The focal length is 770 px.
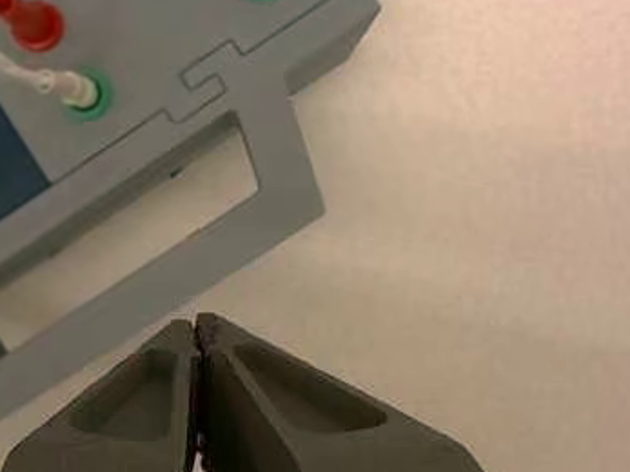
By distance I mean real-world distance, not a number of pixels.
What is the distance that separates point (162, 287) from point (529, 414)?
15.4cm

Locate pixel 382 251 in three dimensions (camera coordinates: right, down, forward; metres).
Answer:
(0.023, 0.005, 0.294)

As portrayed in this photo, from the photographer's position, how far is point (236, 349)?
0.388 ft

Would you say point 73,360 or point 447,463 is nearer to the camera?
point 447,463

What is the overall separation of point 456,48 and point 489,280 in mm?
85

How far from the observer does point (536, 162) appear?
0.300m

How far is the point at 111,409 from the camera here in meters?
0.092

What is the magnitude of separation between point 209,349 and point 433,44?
0.671 ft

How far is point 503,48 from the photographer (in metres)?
0.297

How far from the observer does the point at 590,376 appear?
0.301 metres

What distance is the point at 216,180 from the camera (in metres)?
0.262

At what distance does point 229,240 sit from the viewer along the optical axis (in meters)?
0.208

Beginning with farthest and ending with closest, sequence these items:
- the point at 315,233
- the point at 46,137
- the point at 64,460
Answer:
the point at 315,233 > the point at 46,137 > the point at 64,460

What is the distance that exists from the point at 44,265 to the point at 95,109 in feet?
0.266

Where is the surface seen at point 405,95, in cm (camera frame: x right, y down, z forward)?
(3.1, -5.2, 29.5)

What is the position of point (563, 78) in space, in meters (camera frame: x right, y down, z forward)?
(0.086, -0.057, 0.299)

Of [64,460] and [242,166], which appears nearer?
[64,460]

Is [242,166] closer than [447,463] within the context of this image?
No

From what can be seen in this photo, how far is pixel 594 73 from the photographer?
0.300 m

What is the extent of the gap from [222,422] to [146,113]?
11.4cm

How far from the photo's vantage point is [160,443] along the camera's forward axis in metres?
0.085

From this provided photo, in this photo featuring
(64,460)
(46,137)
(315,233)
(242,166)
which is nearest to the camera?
(64,460)

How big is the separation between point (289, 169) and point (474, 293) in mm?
115
